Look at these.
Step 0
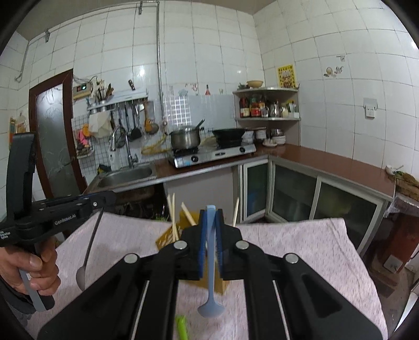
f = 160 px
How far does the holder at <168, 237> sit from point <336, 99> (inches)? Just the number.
65.6

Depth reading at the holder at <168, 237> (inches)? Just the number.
13.4

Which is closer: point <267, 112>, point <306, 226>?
point <306, 226>

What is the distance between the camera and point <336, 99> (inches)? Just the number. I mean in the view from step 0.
40.6

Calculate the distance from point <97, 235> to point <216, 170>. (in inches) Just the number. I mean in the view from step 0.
37.7

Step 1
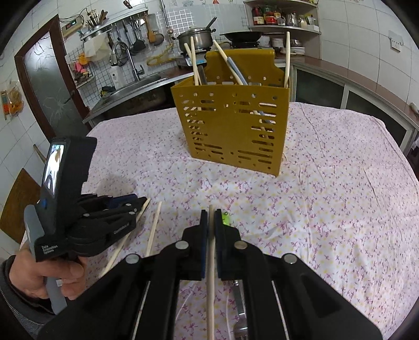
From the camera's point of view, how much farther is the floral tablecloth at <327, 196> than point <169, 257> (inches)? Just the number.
4.4

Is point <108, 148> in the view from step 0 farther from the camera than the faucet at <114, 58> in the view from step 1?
Yes

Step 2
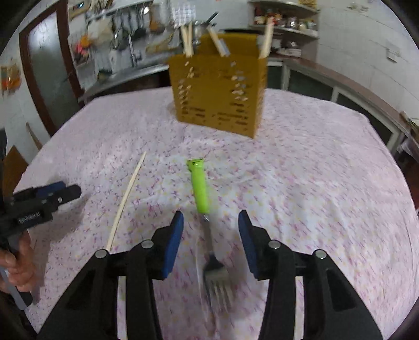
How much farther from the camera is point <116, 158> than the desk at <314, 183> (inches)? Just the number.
2.2

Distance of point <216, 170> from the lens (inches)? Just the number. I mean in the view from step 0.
49.7

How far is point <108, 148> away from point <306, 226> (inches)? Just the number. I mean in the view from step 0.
63.6

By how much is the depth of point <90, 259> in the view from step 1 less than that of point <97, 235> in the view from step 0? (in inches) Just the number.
12.3

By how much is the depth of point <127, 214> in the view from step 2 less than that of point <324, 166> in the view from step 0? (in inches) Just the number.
31.0

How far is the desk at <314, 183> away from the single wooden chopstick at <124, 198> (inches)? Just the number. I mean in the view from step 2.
9.8

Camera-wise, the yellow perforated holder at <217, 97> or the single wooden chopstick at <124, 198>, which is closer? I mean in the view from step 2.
single wooden chopstick

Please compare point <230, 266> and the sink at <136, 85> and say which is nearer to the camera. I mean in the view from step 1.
point <230, 266>

